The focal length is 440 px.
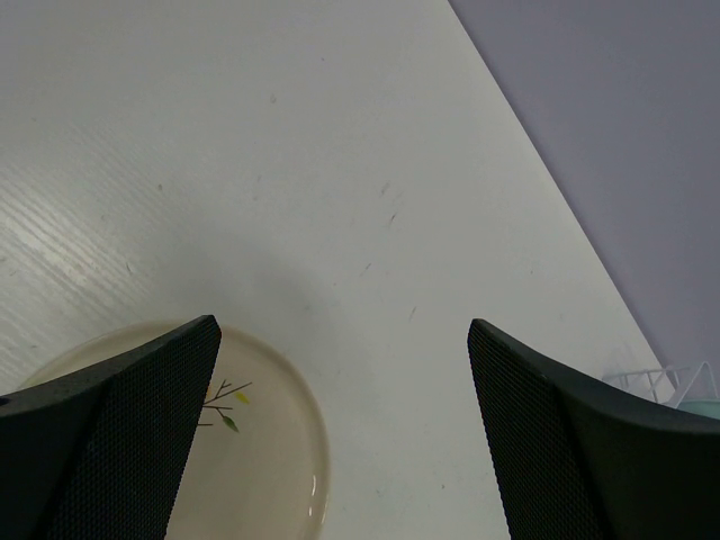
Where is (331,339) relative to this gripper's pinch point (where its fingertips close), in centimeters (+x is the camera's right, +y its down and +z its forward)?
(-1.5, 3.4, 19.5)

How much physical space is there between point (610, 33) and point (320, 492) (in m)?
0.511

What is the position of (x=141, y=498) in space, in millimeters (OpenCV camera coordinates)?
(-49, 51, 99)

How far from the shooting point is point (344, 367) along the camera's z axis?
348mm

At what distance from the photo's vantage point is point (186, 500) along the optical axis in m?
0.263

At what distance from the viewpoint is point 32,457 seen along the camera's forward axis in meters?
0.067

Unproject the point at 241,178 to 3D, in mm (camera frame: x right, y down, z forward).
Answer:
(-84, -68, 316)

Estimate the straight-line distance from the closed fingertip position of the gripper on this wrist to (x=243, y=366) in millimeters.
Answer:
168

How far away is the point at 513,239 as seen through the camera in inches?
20.06

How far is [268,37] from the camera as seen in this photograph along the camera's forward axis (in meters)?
0.345

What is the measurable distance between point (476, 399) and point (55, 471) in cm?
40.4

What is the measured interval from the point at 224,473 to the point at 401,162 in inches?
11.66

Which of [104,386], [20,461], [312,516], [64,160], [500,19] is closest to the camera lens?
[20,461]

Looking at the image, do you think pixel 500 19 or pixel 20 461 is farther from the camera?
pixel 500 19

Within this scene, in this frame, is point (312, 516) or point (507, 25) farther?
point (507, 25)

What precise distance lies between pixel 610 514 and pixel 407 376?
32.1cm

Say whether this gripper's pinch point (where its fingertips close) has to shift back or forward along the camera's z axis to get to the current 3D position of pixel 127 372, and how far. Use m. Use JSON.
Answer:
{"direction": "back", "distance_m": 0.055}

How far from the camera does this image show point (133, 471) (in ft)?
0.314

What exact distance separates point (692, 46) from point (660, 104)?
0.061 meters

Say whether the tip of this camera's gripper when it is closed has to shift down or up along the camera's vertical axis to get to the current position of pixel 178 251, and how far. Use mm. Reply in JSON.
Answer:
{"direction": "up", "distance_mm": 31}

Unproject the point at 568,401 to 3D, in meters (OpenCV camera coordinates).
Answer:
(0.039, 0.024, 0.080)

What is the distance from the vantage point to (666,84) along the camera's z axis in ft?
1.490

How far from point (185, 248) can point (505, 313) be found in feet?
1.125

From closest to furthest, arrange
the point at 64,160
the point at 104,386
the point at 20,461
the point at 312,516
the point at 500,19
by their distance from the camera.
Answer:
the point at 20,461 < the point at 104,386 < the point at 64,160 < the point at 312,516 < the point at 500,19

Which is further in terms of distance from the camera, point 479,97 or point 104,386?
point 479,97

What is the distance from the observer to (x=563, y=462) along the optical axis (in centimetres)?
8.0

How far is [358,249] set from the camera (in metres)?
0.371
